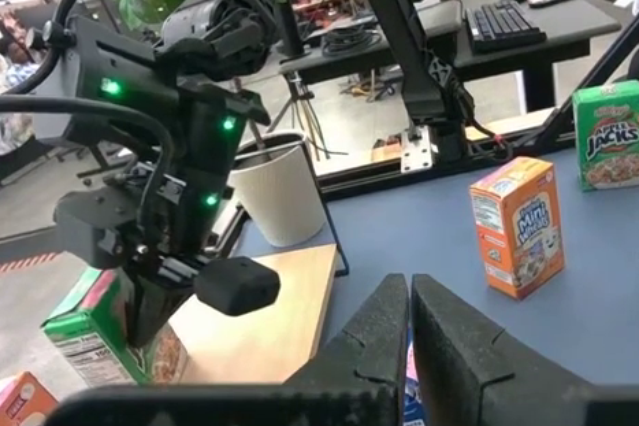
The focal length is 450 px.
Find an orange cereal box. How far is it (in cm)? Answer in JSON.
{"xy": [515, 196], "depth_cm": 39.3}
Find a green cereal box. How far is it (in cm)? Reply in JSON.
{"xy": [612, 106], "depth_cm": 50.0}
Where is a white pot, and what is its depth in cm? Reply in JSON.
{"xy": [274, 184], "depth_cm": 57.7}
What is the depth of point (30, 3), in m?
4.051
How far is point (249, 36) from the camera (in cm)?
31.4
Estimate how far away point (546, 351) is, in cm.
38.3
